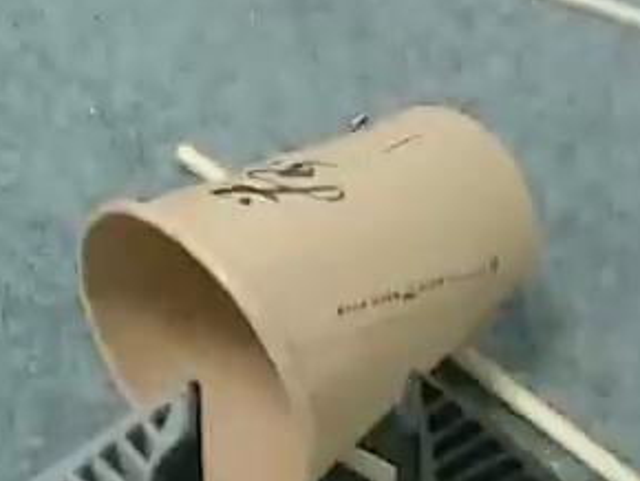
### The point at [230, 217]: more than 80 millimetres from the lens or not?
Yes.

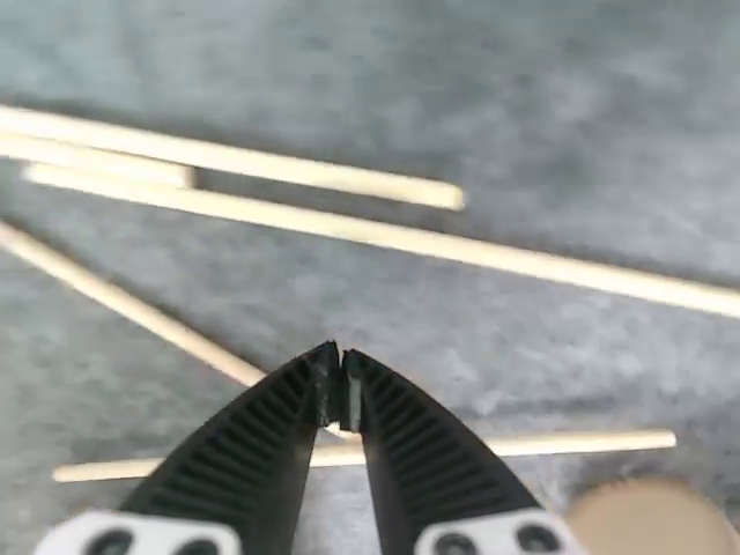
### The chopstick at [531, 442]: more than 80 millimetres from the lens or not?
Yes.

